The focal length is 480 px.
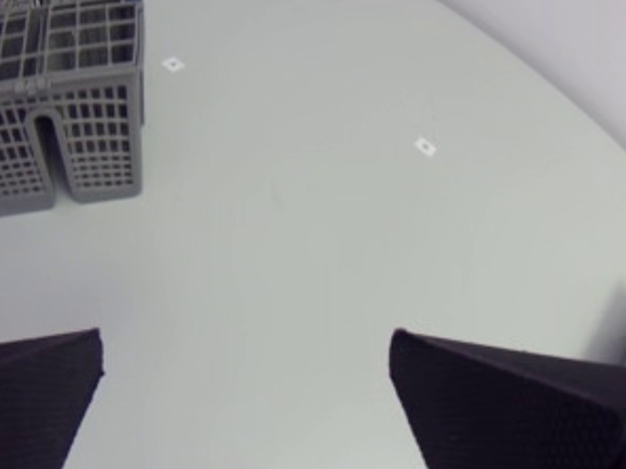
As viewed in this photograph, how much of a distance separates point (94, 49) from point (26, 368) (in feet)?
0.73

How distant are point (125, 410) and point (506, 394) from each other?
238 mm

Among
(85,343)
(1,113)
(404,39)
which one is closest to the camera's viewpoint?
(85,343)

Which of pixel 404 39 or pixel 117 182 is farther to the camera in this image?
pixel 404 39

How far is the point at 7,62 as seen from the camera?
0.21 metres

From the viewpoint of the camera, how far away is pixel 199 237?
31.6 centimetres

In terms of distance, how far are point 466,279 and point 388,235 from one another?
0.07 m

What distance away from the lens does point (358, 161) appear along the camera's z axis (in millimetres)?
386

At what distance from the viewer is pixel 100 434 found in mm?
236

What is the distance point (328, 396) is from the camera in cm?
28.3

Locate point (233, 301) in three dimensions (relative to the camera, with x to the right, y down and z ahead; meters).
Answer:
(-0.050, 0.042, 0.300)

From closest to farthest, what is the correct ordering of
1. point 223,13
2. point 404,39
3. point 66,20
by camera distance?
point 66,20
point 223,13
point 404,39

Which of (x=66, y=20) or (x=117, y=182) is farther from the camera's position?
(x=117, y=182)

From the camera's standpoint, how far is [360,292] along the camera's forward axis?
1.065 ft

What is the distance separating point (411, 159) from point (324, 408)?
0.732ft

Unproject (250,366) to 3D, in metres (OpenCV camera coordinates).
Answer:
(-0.036, 0.080, 0.281)

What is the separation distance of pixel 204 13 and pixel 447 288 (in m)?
0.35

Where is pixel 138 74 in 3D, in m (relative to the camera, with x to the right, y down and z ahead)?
(-0.089, -0.083, 0.228)

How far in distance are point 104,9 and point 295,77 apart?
0.21 m

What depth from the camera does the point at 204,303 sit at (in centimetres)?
29.4

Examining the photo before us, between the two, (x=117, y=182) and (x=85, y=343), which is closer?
(x=85, y=343)

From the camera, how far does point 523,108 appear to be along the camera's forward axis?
19.34 inches

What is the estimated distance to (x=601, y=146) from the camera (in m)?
0.50
